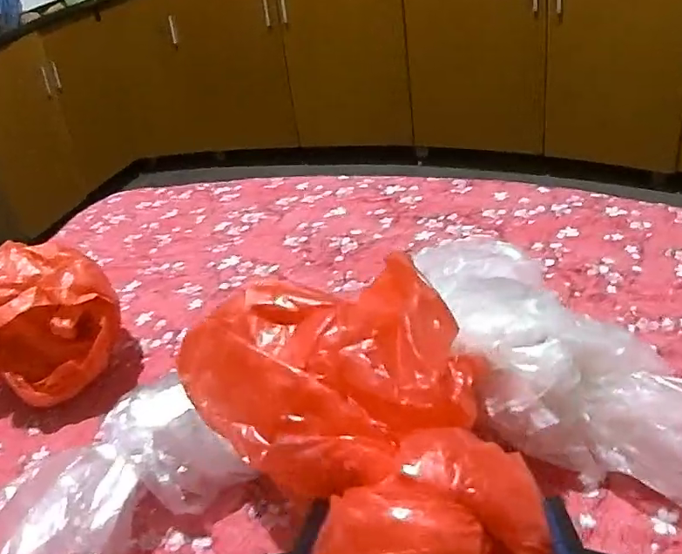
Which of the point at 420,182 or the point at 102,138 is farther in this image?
the point at 102,138

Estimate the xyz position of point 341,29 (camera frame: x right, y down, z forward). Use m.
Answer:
(-0.027, -0.716, 1.432)

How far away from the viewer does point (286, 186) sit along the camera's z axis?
0.362 meters

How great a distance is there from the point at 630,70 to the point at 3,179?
1.862 meters

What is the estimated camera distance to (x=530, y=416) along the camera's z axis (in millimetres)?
130

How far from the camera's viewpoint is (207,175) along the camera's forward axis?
6.010 ft

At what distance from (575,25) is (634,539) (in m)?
1.360

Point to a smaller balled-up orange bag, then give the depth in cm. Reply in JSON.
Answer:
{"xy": [25, 328], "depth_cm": 19.2}

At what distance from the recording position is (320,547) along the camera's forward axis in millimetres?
90

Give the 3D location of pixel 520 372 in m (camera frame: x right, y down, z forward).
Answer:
(0.045, 0.024, 0.129)

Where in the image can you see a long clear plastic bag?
(659, 414)

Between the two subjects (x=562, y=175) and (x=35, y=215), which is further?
(x=35, y=215)

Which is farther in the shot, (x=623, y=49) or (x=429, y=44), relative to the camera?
(x=429, y=44)

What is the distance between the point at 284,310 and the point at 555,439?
8.0cm

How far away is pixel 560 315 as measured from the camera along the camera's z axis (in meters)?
0.142

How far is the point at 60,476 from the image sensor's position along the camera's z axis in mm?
143

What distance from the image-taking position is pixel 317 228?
30.3 cm

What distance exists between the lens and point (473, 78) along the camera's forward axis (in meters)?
1.368

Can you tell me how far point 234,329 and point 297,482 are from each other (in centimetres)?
3.8

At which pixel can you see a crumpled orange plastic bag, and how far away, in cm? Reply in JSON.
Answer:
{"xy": [407, 510], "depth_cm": 8.8}
